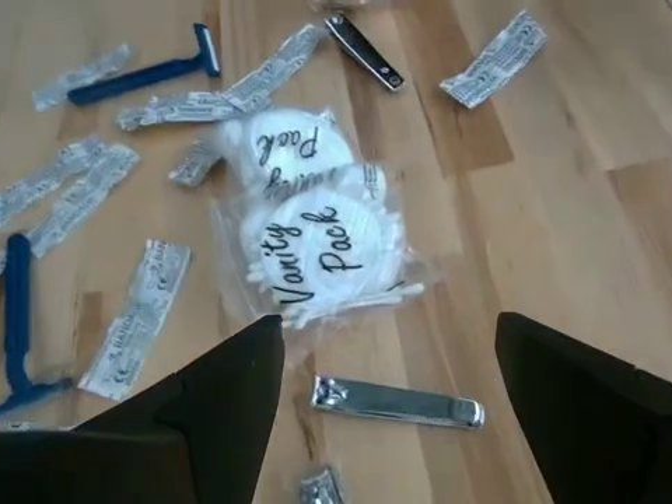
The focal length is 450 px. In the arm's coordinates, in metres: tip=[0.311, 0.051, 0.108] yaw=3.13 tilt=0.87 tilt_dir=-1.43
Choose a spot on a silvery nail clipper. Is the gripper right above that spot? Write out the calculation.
Silvery nail clipper: pixel (398, 403)
Spot straight below the gripper: (422, 407)
Offset right in the picture ≈ -0.011 m
Offset up in the picture ≈ 0.002 m
Picture right, in the arm's axes = (cos(yaw), sin(yaw)) = (cos(3.13), sin(3.13)) = (-1.000, 0.012)
Picture up, in the arm's axes = (-sin(yaw), cos(yaw)) = (-0.012, -1.000)
Move = offset right × picture right + offset up × picture up = -0.011 × (-1.000, 0.012) + 0.002 × (-0.012, -1.000) = (0.011, -0.002) m
Goal = tip + move = (0.311, 0.051) + (0.011, -0.002) = (0.322, 0.049) m
Distance to move = √(0.011² + (-0.002)²) = 0.011 m
Lined up (within 0.02 m)? 0.011 < 0.02, so yes
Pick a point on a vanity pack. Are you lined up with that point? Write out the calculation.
Vanity pack: pixel (319, 252)
Spot straight below the gripper: (422, 407)
Offset right in the picture ≈ -0.043 m
Offset up in the picture ≈ 0.068 m
Picture right, in the arm's axes = (cos(yaw), sin(yaw)) = (cos(3.13), sin(3.13)) = (-1.000, 0.012)
Picture up, in the arm's axes = (-sin(yaw), cos(yaw)) = (-0.012, -1.000)
Move = offset right × picture right + offset up × picture up = -0.043 × (-1.000, 0.012) + 0.068 × (-0.012, -1.000) = (0.042, -0.069) m
Goal = tip + move = (0.311, 0.051) + (0.042, -0.069) = (0.353, -0.018) m
Distance to move = √(0.042² + (-0.069)²) = 0.081 m
Lined up (within 0.02 m)? 0.081 ≥ 0.02, so no
